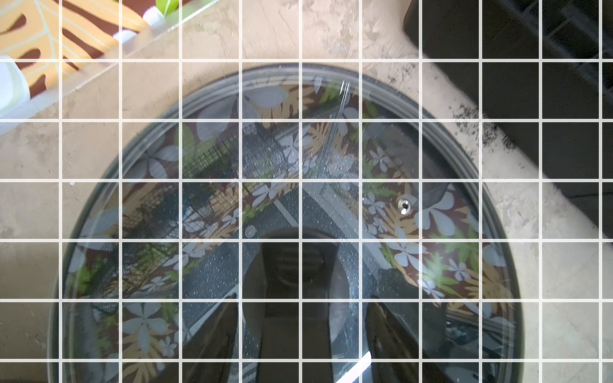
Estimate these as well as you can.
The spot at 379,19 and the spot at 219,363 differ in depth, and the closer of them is the spot at 219,363.
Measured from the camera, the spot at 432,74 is 28 centimetres away.
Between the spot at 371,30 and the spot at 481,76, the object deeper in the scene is the spot at 371,30.
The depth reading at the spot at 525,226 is 25 centimetres.
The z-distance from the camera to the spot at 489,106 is 26 centimetres.
